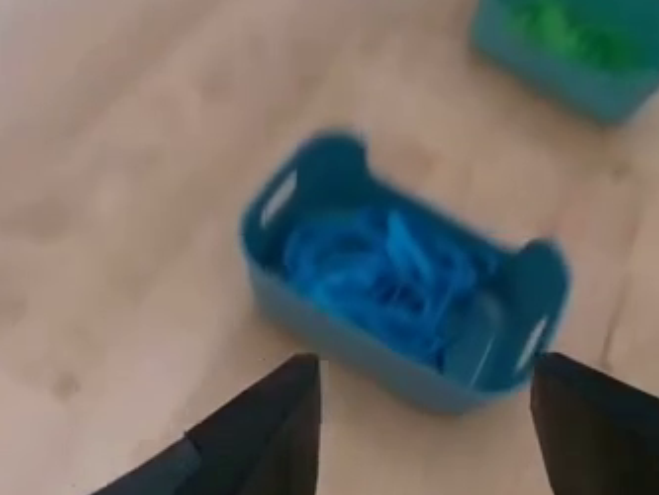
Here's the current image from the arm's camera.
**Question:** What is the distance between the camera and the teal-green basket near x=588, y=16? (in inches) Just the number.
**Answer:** 20

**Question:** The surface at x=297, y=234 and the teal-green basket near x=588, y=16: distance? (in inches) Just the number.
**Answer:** 13

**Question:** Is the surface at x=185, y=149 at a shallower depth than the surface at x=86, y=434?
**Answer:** no

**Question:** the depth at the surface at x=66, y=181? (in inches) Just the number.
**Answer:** 15

